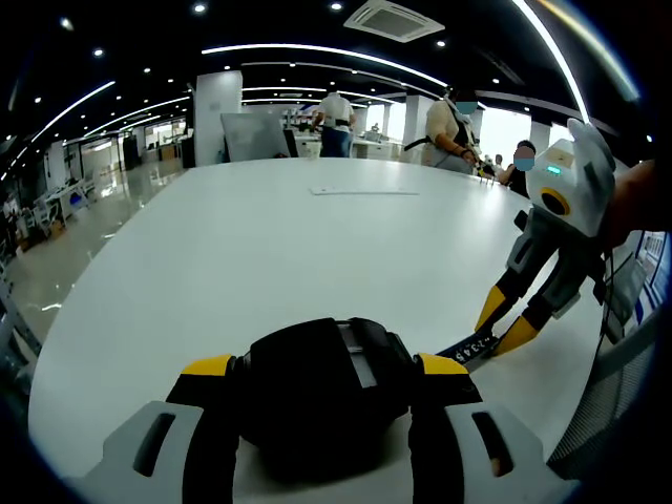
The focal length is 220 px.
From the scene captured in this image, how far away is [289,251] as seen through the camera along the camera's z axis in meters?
0.288

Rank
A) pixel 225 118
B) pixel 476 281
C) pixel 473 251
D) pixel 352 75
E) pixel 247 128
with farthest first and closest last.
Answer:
1. pixel 352 75
2. pixel 247 128
3. pixel 225 118
4. pixel 473 251
5. pixel 476 281

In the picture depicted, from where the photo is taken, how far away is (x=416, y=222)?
1.365 feet

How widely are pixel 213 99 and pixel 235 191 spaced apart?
3967mm

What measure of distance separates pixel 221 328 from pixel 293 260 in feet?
0.409

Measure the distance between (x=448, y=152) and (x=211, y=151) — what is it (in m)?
3.833

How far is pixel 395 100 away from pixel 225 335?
22.797 ft

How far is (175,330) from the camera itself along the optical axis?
0.529 ft

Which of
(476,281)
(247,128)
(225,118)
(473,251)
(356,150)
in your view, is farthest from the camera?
(356,150)

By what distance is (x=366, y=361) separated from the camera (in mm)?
74

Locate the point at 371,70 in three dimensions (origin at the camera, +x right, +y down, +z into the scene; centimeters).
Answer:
(83.6, -402.4, 351.5)

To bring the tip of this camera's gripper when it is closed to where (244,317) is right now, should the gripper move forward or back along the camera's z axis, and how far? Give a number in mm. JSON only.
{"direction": "forward", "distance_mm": 73}

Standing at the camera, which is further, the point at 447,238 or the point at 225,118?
the point at 225,118

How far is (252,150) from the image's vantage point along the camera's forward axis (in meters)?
1.085

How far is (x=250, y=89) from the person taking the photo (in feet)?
14.790

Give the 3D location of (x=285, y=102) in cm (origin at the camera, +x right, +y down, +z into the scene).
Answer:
(-134.3, -438.0, 511.0)

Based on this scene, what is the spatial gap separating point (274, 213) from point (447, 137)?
1338 mm

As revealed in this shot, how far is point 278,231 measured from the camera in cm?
33.6

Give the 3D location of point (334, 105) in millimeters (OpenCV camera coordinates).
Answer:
(21, -1681, 2063)

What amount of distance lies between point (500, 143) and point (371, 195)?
557.6cm

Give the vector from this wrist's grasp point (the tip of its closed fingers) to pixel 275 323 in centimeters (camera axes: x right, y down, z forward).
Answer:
(-5.4, 0.1, 7.1)

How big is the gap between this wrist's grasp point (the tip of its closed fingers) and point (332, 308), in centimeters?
9.5

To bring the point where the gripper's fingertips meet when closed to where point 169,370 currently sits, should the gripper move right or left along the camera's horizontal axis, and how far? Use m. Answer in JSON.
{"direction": "left", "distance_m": 0.135}

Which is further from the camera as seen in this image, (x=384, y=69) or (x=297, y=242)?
(x=384, y=69)

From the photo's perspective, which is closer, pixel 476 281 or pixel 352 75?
pixel 476 281

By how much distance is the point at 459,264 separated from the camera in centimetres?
29.3

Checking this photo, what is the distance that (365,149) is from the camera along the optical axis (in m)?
3.287
